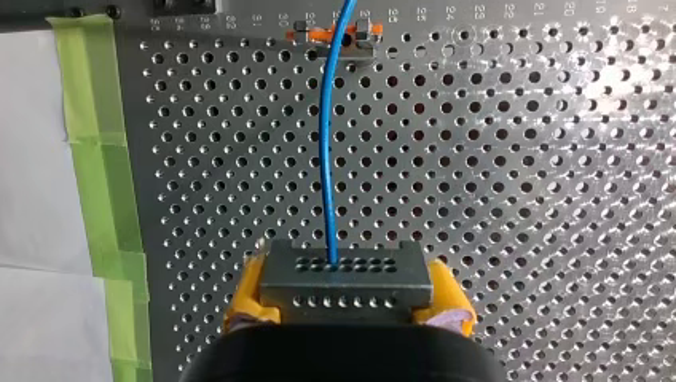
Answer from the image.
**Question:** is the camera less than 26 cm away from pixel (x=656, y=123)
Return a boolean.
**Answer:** False

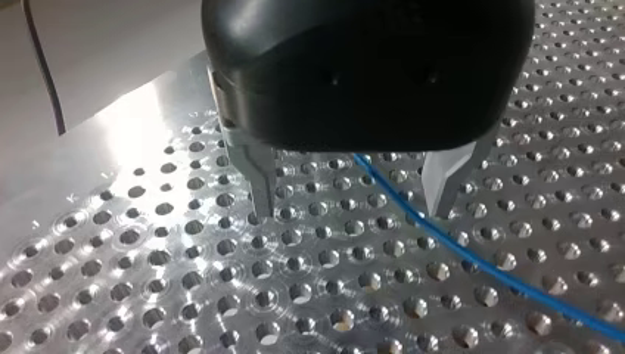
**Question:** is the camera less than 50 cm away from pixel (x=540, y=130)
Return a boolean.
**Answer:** True

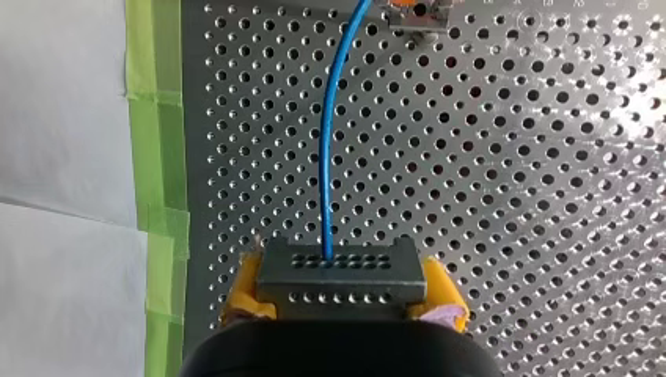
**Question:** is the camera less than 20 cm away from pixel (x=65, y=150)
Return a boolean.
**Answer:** False

